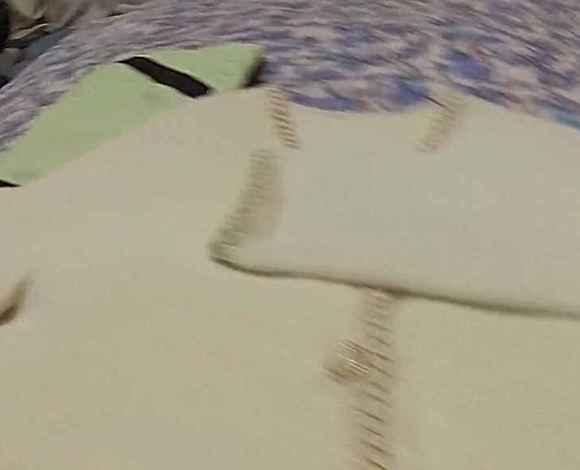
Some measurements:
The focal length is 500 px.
Prompt: Which is farther from the spot the photo was taken from, point (x=62, y=314) or point (x=297, y=70)?
Options: point (x=297, y=70) | point (x=62, y=314)
Response: point (x=297, y=70)

Prompt: I need to know: is point (x=312, y=30) nearer the camera than point (x=498, y=158) is?
Options: Yes | No
Response: No

Prompt: What is the distance between the camera and point (x=166, y=277)?
Options: 63.6 centimeters | 126.9 centimeters | 31.9 centimeters
Response: 31.9 centimeters

Prompt: Let me know the depth of point (x=276, y=255).
Options: 32.1 centimeters | 49.4 centimeters
Response: 32.1 centimeters

Prompt: If I'm looking through this camera, how far away is point (x=87, y=81)?
Options: 111.4 centimeters | 61.4 centimeters | 33.9 centimeters | 202.1 centimeters
Response: 61.4 centimeters

Prompt: Can you measure point (x=87, y=81) to point (x=312, y=30)?
Options: 23.7 centimeters | 67.5 centimeters | 47.6 centimeters | 33.6 centimeters
Response: 33.6 centimeters

